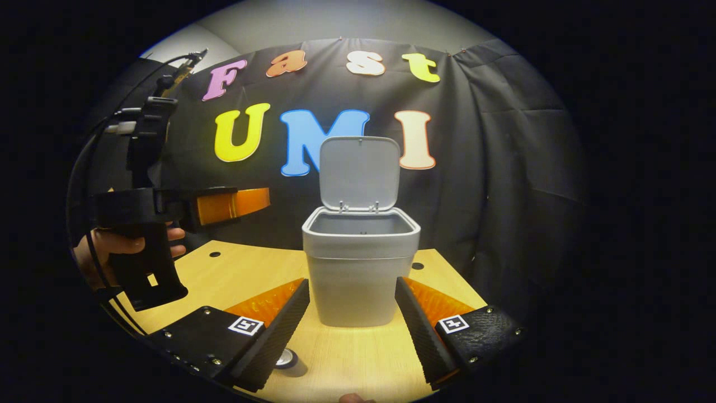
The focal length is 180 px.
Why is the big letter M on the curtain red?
The letter M isn't red; it's blue.

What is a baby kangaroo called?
A joey.

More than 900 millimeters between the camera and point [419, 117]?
no

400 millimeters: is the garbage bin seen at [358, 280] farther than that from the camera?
no

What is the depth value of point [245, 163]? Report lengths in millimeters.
639 millimeters

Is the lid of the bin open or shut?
Open.

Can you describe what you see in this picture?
A grey bin stands on a light wooden table between two gripper jaws, with another hand-held gripper at the left and colourful letters spelling 'Fast UMI' on a black curtain behind.

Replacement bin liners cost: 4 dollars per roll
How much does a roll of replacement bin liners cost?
A roll of replacement bin liners costs 4 dollars.

